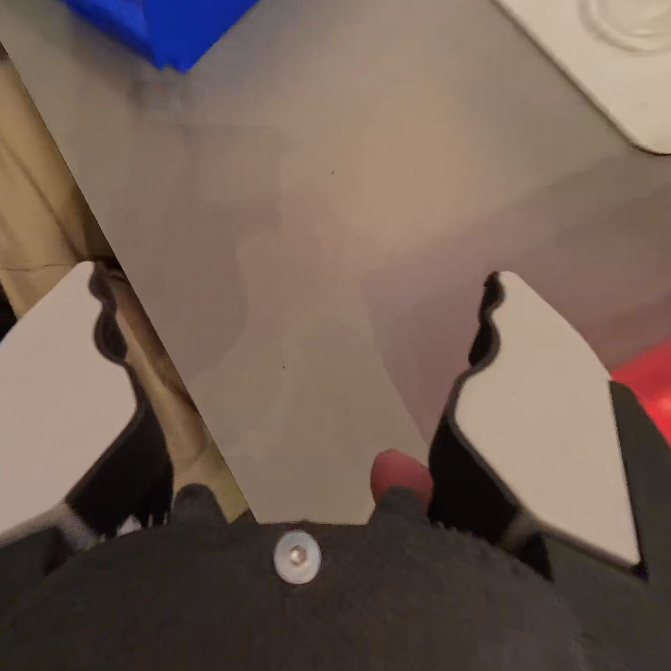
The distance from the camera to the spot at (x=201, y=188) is 27.2 centimeters.
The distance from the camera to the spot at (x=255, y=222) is 27.4 centimeters.
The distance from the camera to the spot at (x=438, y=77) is 29.8 centimeters.
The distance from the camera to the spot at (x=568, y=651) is 5.0 centimeters.
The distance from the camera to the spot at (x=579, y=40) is 30.7 centimeters.
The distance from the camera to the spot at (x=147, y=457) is 7.0 centimeters.
